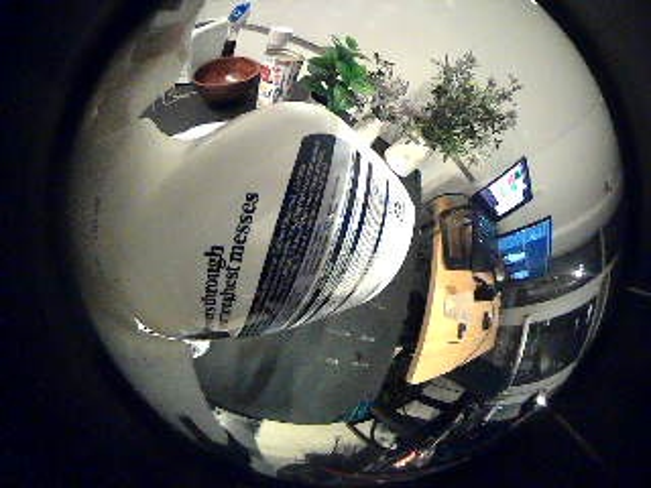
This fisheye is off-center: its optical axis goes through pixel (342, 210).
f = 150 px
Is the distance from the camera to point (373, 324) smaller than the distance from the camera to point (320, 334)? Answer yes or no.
no
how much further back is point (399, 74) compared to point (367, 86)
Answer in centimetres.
7.2 cm
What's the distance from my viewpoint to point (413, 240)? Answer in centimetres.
42.9 cm
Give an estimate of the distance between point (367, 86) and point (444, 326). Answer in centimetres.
74.8 cm
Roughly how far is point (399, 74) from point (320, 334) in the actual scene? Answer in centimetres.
67.7 cm
